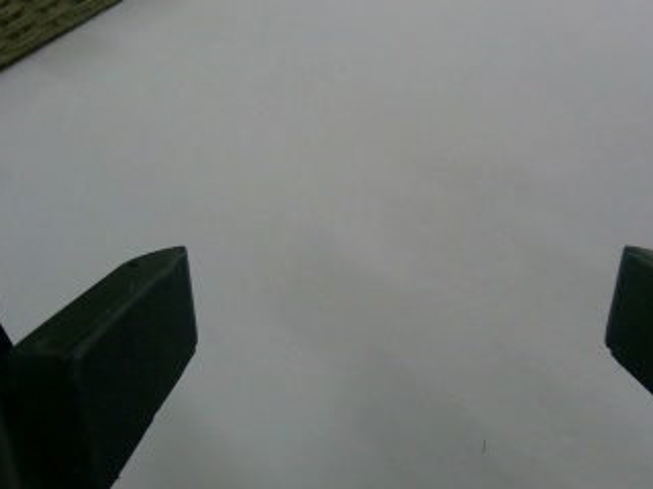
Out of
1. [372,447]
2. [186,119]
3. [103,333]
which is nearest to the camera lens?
[103,333]

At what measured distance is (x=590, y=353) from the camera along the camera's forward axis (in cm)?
16.3

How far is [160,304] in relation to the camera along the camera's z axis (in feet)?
0.274

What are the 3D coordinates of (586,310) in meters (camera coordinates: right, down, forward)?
(0.106, 0.027, 0.172)

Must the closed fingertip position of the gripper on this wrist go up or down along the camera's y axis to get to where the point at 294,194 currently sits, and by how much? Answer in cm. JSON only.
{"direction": "up", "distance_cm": 3.3}

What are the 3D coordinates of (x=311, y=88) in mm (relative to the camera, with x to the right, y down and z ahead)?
(-9, -97, 277)

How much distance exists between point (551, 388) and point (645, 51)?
0.677 feet

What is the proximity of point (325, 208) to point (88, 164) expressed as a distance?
0.514 ft

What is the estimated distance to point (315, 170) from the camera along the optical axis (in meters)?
0.241

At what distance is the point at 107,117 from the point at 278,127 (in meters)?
0.122

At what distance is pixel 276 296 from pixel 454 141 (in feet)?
0.404

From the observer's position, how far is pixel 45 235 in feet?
0.839

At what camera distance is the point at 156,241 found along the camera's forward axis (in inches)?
9.37

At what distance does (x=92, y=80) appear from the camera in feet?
1.072

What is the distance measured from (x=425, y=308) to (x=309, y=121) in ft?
0.445

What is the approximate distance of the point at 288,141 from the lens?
0.257 metres

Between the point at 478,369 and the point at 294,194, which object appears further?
the point at 294,194

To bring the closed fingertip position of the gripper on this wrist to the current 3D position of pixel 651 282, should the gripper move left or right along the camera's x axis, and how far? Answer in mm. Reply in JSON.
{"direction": "right", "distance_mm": 44}

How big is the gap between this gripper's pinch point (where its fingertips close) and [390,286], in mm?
87

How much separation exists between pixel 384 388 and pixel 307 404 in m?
0.032

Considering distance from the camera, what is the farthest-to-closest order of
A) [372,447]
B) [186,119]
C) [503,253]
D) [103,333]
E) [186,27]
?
[186,27] > [186,119] > [503,253] > [372,447] > [103,333]

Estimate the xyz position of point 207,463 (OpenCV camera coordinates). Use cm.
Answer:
(-4.6, 8.5, 17.4)

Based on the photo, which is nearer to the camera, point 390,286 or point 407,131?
point 390,286

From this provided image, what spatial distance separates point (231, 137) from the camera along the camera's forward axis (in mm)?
268

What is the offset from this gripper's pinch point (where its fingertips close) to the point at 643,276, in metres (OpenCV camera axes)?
(0.044, 0.000, -0.031)

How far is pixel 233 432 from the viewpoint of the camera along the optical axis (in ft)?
0.583

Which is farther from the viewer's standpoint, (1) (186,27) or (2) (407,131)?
(1) (186,27)
